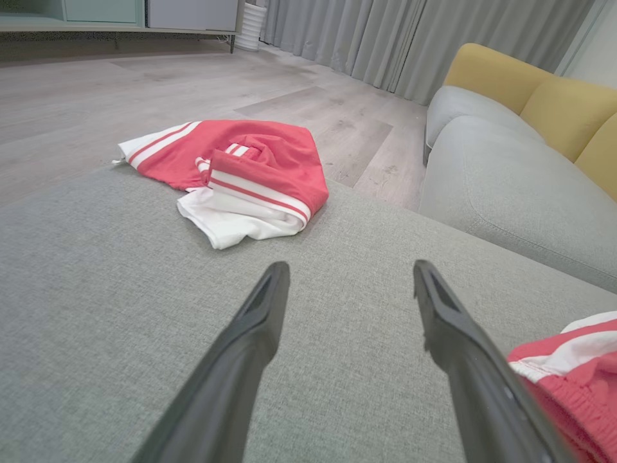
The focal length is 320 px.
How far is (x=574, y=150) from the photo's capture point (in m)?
1.33

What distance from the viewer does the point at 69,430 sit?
14.9 cm

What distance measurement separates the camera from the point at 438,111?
1.83 metres

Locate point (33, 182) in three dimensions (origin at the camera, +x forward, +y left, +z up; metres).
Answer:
(0.866, 0.693, 0.122)

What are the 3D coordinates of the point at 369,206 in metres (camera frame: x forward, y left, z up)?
(0.386, -0.077, 0.031)

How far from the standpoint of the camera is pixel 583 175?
965 mm

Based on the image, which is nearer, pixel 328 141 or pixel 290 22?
pixel 328 141

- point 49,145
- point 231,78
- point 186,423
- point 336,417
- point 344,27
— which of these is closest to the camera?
point 186,423

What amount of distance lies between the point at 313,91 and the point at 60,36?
1.51m

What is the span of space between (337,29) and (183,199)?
3697mm

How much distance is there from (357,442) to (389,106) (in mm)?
2929

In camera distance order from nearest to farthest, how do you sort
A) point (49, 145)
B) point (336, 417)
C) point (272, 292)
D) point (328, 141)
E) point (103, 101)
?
point (272, 292) < point (336, 417) < point (49, 145) < point (103, 101) < point (328, 141)

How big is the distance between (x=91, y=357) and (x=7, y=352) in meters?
0.04

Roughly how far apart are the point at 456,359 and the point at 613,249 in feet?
2.30

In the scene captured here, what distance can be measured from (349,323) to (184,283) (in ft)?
0.38

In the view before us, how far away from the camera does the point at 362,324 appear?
0.718ft

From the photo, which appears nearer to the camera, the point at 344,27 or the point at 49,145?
the point at 49,145

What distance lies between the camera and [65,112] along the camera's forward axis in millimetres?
1203

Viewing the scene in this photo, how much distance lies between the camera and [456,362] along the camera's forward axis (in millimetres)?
70

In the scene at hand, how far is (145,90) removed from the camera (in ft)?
5.12

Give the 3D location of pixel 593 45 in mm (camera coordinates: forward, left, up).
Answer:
(2156, -2211, 1466)

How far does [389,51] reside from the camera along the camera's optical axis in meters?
3.22

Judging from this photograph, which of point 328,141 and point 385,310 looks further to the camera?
point 328,141
